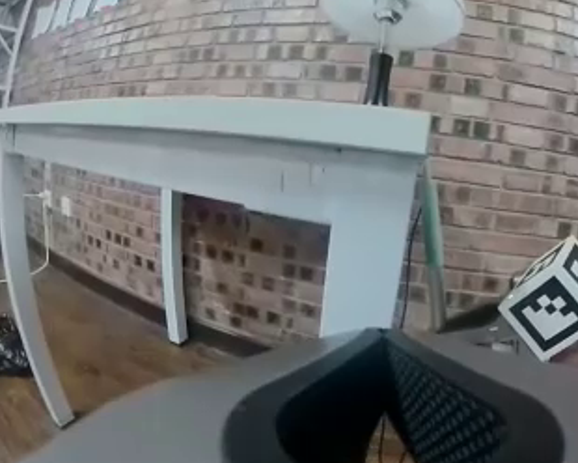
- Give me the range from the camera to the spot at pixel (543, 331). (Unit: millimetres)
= 162
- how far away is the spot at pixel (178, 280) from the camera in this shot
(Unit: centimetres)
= 103.9
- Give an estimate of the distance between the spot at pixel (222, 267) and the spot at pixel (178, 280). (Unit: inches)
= 7.2
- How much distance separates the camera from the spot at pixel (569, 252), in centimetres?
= 15.5
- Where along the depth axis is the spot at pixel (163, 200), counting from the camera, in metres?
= 0.960
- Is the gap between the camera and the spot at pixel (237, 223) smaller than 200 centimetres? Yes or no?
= yes
